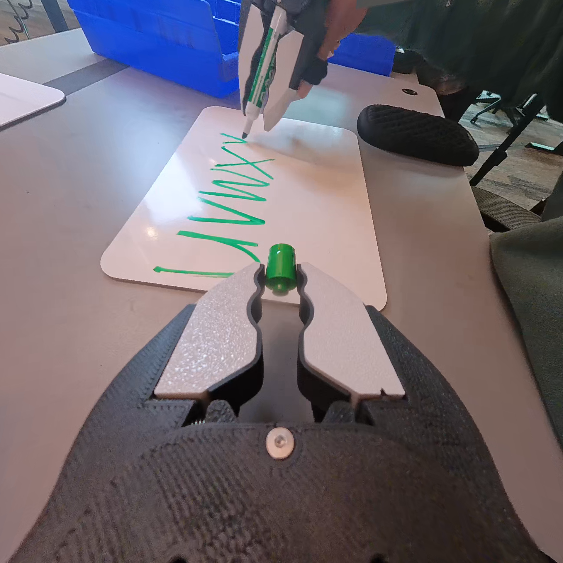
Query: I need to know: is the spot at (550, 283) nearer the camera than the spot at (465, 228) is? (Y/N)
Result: Y
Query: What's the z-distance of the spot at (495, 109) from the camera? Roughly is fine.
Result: About 282 centimeters from the camera.
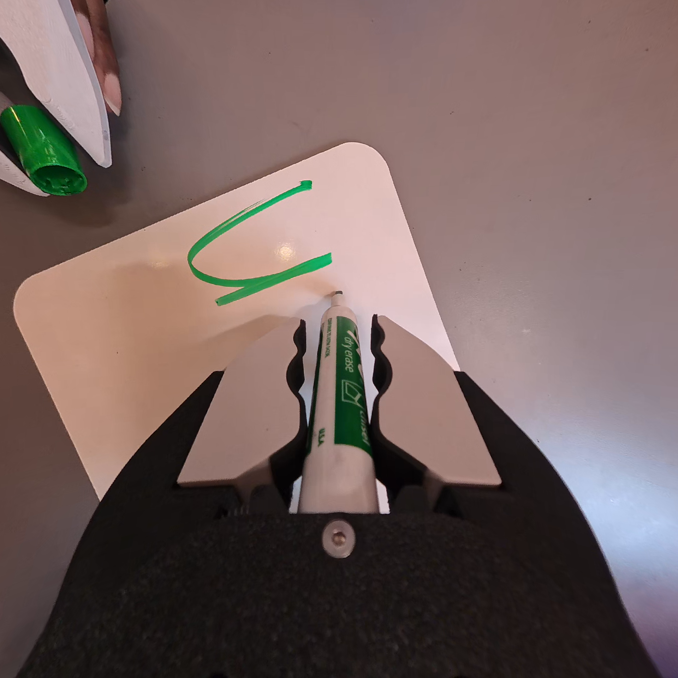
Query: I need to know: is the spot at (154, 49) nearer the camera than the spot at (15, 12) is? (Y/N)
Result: N
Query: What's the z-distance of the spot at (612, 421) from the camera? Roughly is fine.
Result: About 17 centimeters from the camera.
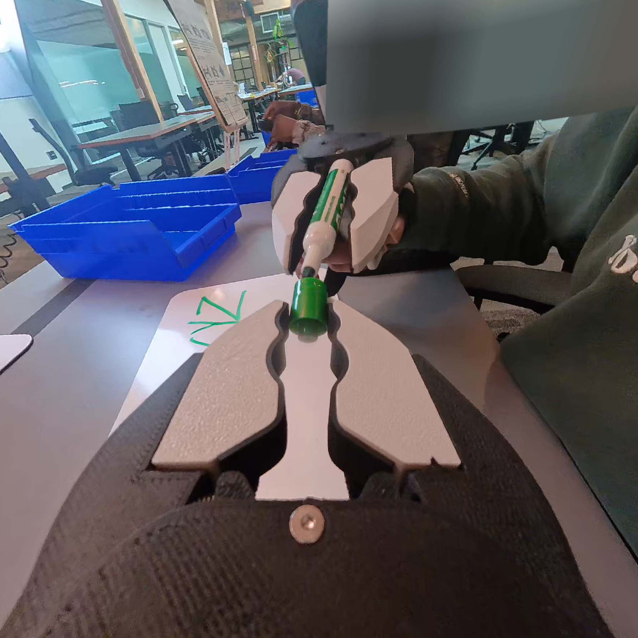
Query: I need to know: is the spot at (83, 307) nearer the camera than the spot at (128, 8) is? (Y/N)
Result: Y
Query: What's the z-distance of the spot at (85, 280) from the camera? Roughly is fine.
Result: About 50 centimeters from the camera.
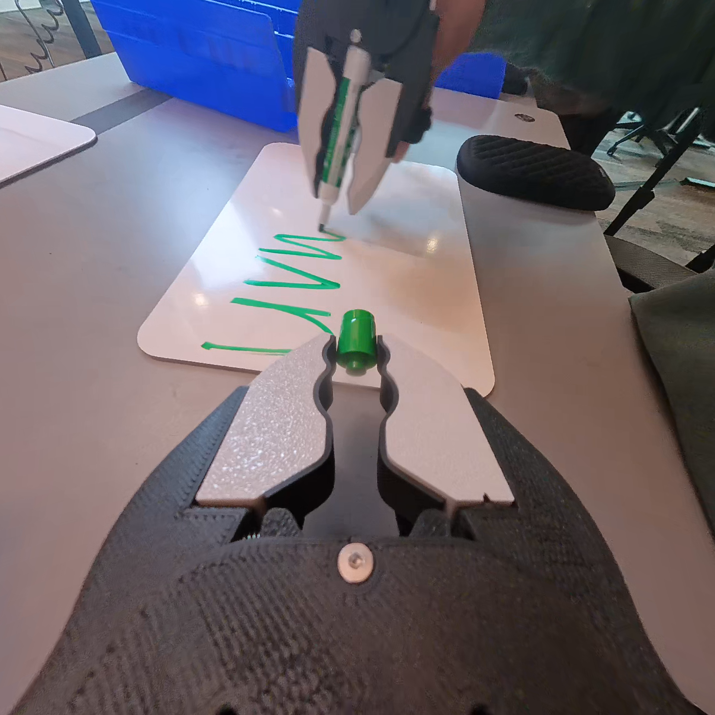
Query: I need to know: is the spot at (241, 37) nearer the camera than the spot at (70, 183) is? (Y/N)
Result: N
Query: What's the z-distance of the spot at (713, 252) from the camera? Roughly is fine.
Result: About 60 centimeters from the camera.
